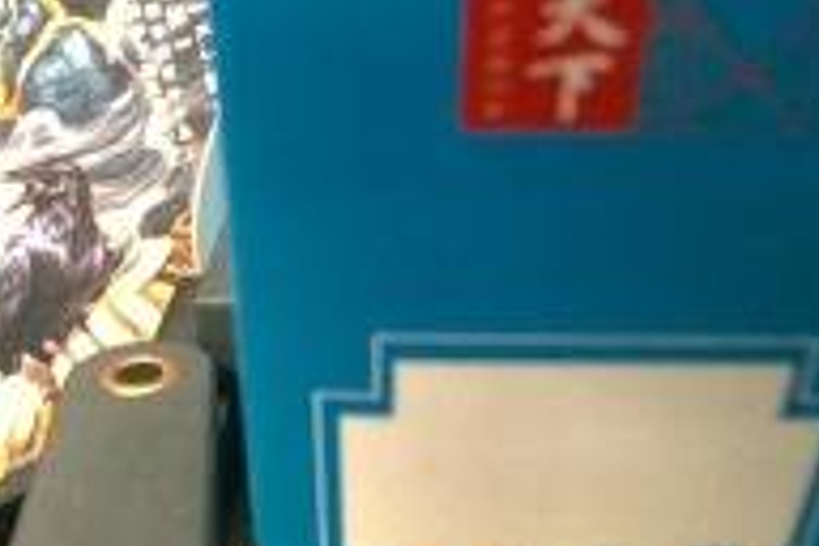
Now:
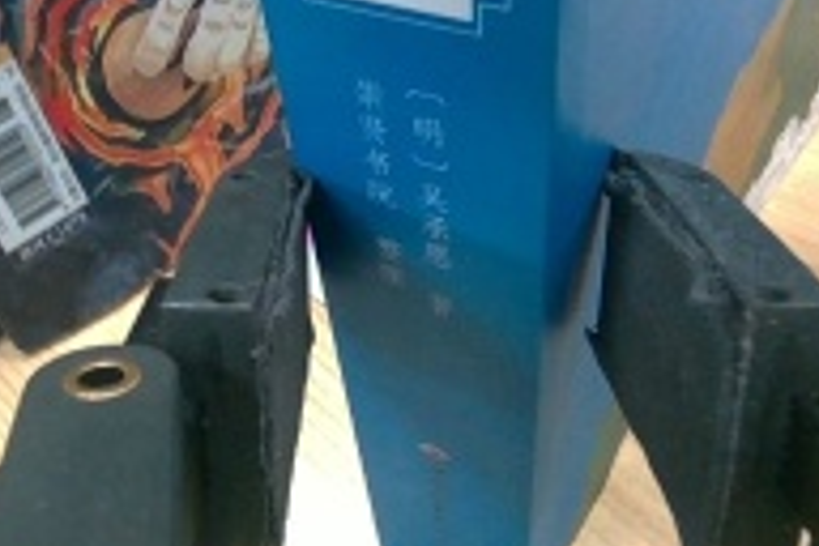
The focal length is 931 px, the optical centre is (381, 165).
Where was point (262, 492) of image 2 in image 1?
moved
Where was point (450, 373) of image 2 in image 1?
out of view
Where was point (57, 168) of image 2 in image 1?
out of view
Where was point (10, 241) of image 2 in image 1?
out of view
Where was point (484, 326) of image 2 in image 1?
out of view
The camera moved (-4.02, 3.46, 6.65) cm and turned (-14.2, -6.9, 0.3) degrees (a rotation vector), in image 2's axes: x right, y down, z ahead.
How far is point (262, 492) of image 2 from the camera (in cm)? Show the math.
Same point in image 1: it moved, so can't triangulate
Depth ≈ 7.3 cm
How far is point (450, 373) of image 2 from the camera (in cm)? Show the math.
Same point in image 1: out of view, so can't triangulate
Depth ≈ 9.6 cm
